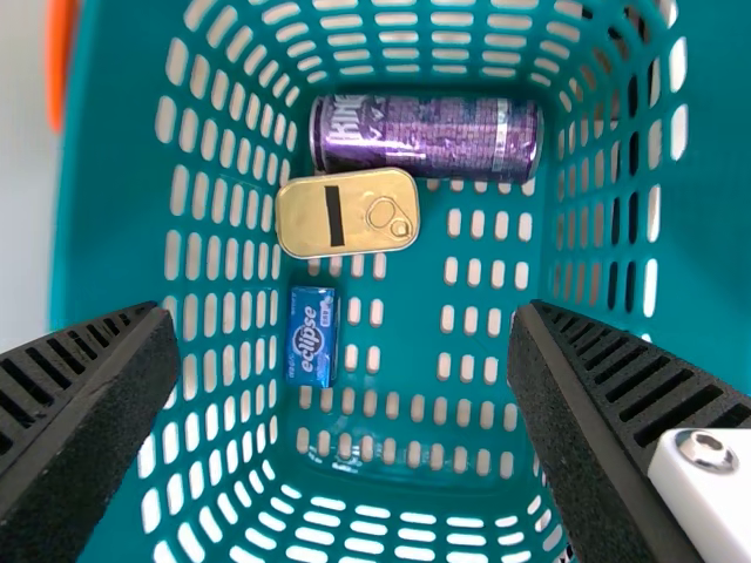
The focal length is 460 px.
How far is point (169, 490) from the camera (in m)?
0.24
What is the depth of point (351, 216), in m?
0.32
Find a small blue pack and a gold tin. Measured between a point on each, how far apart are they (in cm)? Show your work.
Small blue pack: pixel (311, 337), depth: about 34.8 cm
Gold tin: pixel (347, 212), depth: about 31.8 cm
Offset in the image plane: about 9.5 cm
Depth offset = 34.8 - 31.8 = 3.0 cm
Distance = sqrt(offset in the image plane^2 + depth offset^2) = sqrt(9.5^2 + 3.0^2) = 10.0 cm
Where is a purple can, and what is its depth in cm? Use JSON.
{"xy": [427, 138], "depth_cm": 30.3}
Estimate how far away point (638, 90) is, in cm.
22.4
